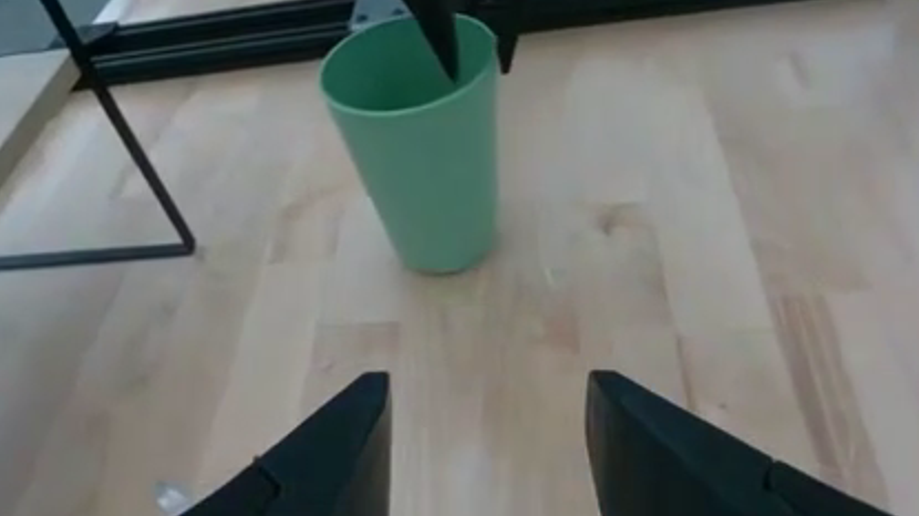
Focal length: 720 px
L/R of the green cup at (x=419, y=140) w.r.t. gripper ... Left
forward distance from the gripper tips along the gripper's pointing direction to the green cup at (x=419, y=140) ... 22.5 centimeters
